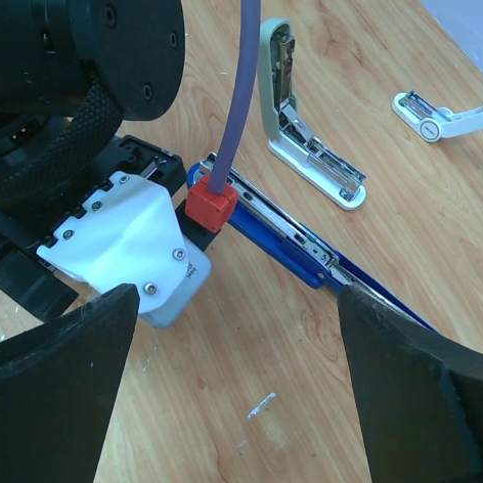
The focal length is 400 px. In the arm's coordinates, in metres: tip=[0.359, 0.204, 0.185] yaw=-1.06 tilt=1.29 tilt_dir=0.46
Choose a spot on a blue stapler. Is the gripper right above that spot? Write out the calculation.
Blue stapler: pixel (308, 246)
Going straight down, the gripper lands at: (204, 359)
Offset right in the picture ≈ 0.077 m
Offset up in the picture ≈ 0.085 m
Picture right, in the arm's axes = (cos(yaw), sin(yaw)) = (cos(-1.06), sin(-1.06)) = (0.489, -0.872)
Picture up, in the arm's axes = (-sin(yaw), cos(yaw)) = (0.872, 0.489)
Move = offset right · picture right + offset up · picture up = 0.077 · (0.489, -0.872) + 0.085 · (0.872, 0.489) = (0.112, -0.026) m
Goal = tip + move = (0.359, 0.204) + (0.112, -0.026) = (0.471, 0.178) m
Distance to move = √(0.112² + (-0.026)²) = 0.115 m
Lined up (within 0.02 m)? 0.115 ≥ 0.02, so no
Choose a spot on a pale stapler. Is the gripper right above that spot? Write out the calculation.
Pale stapler: pixel (303, 143)
Going straight down, the gripper lands at: (204, 359)
Offset right in the picture ≈ 0.077 m
Offset up in the picture ≈ 0.184 m
Picture right, in the arm's axes = (cos(yaw), sin(yaw)) = (cos(-1.06), sin(-1.06)) = (0.489, -0.872)
Picture up, in the arm's axes = (-sin(yaw), cos(yaw)) = (0.872, 0.489)
Move = offset right · picture right + offset up · picture up = 0.077 · (0.489, -0.872) + 0.184 · (0.872, 0.489) = (0.198, 0.023) m
Goal = tip + move = (0.359, 0.204) + (0.198, 0.023) = (0.557, 0.227) m
Distance to move = √(0.198² + 0.023²) = 0.199 m
Lined up (within 0.02 m)? 0.199 ≥ 0.02, so no
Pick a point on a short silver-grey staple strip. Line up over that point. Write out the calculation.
Short silver-grey staple strip: pixel (260, 405)
Going straight down, the gripper lands at: (204, 359)
Offset right in the picture ≈ 0.042 m
Offset up in the picture ≈ -0.033 m
Picture right, in the arm's axes = (cos(yaw), sin(yaw)) = (cos(-1.06), sin(-1.06)) = (0.489, -0.872)
Picture up, in the arm's axes = (-sin(yaw), cos(yaw)) = (0.872, 0.489)
Move = offset right · picture right + offset up · picture up = 0.042 · (0.489, -0.872) + (-0.033) · (0.872, 0.489) = (-0.008, -0.053) m
Goal = tip + move = (0.359, 0.204) + (-0.008, -0.053) = (0.351, 0.151) m
Distance to move = √((-0.008)² + (-0.053)²) = 0.054 m
Lined up already (within 0.02 m)? 0.054 ≥ 0.02, so no
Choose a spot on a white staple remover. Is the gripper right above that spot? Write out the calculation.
White staple remover: pixel (446, 118)
Going straight down, the gripper lands at: (204, 359)
Offset right in the picture ≈ 0.229 m
Offset up in the picture ≈ 0.234 m
Picture right, in the arm's axes = (cos(yaw), sin(yaw)) = (cos(-1.06), sin(-1.06)) = (0.489, -0.872)
Picture up, in the arm's axes = (-sin(yaw), cos(yaw)) = (0.872, 0.489)
Move = offset right · picture right + offset up · picture up = 0.229 · (0.489, -0.872) + 0.234 · (0.872, 0.489) = (0.316, -0.085) m
Goal = tip + move = (0.359, 0.204) + (0.316, -0.085) = (0.675, 0.119) m
Distance to move = √(0.316² + (-0.085)²) = 0.327 m
Lined up (within 0.02 m)? 0.327 ≥ 0.02, so no
